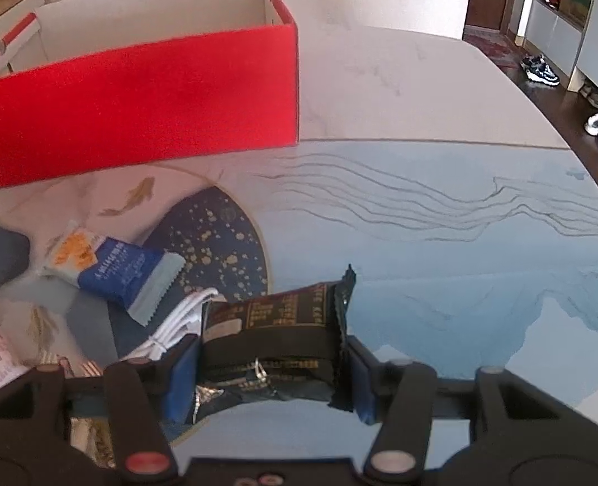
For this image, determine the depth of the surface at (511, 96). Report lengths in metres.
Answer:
0.424
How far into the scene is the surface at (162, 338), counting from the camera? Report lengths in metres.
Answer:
0.209
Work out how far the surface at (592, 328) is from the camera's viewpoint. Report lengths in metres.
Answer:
0.229
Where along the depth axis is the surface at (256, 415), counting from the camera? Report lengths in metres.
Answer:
0.199
